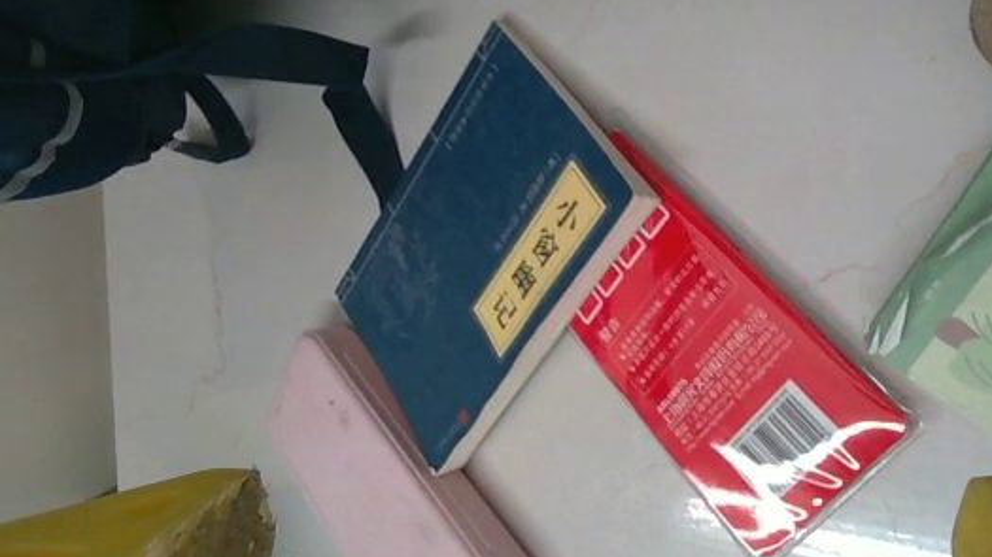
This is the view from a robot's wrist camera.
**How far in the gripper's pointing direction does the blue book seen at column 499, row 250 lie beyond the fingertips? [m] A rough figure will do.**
0.23

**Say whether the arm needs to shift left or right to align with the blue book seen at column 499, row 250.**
left

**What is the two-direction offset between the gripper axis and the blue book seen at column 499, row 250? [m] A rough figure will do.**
left 0.05, down 0.08

